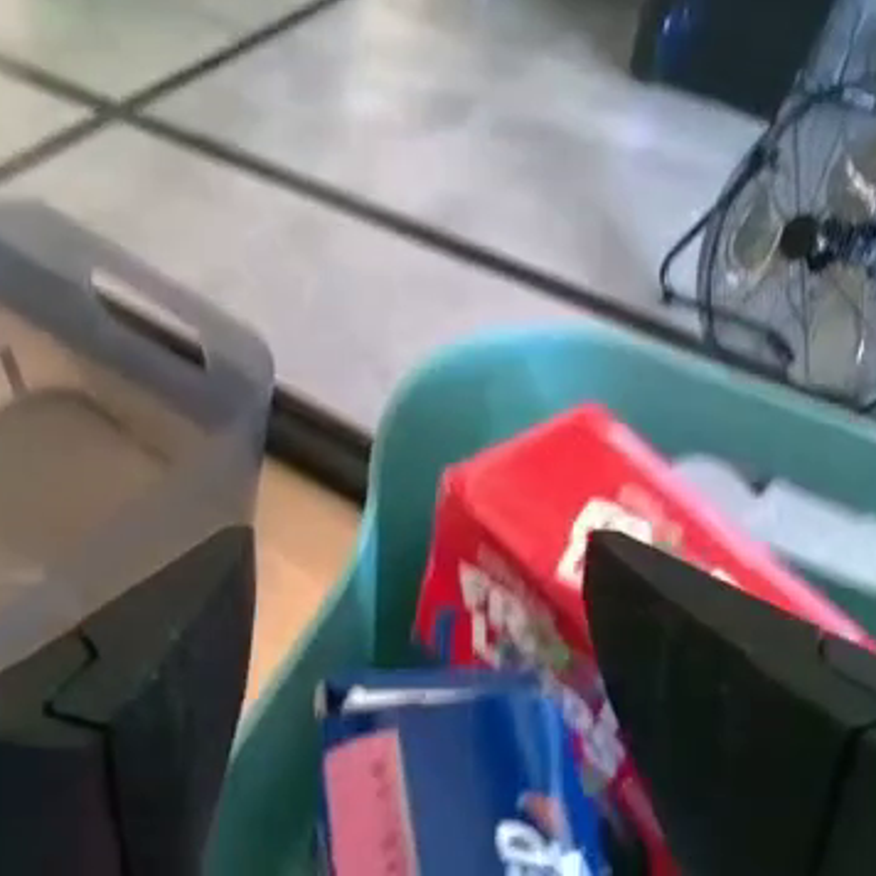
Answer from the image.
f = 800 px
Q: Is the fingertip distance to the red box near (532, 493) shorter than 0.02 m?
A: Nope
